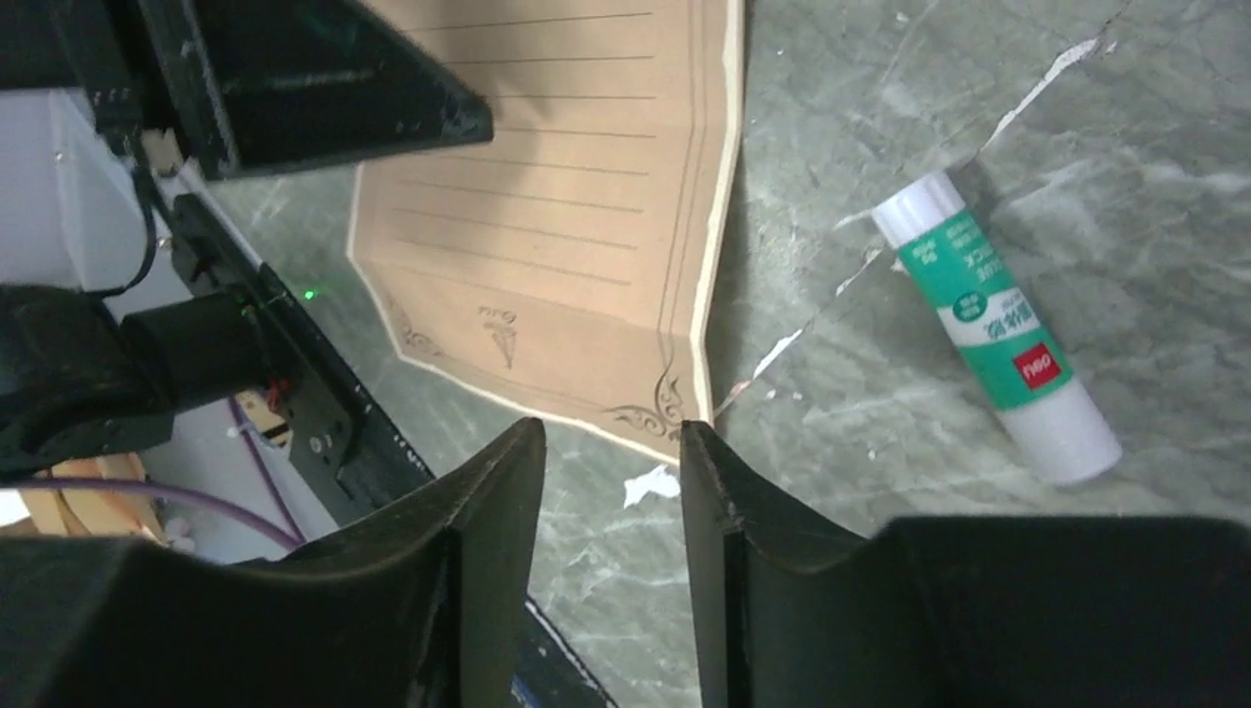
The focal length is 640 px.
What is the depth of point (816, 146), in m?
0.18
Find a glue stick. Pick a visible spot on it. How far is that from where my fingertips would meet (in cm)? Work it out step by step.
Where the fingertips would meet: at (612, 431), depth ≈ 14.9 cm
Glue stick: at (996, 329), depth ≈ 15.0 cm
Forward = object depth - fingertip depth = 15.0 - 14.9 = 0.1 cm
Right of the fingertips ≈ 9.0 cm
Down from the fingertips ≈ -2.4 cm
Straight-line distance = sqrt(forward^2 + right^2 + down^2) = sqrt(0.1^2 + 9.0^2 + (-2.4)^2) = 9.3 cm
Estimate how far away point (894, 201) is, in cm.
15.5
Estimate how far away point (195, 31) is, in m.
0.16
